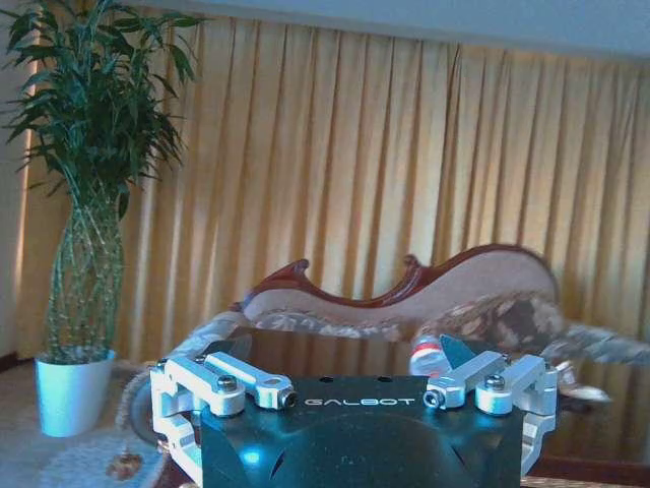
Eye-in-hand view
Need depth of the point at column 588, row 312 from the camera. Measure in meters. 2.7 meters
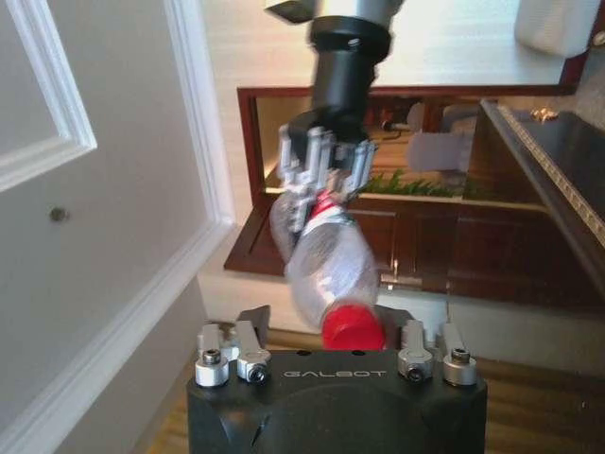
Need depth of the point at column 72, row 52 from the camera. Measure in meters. 1.7 meters
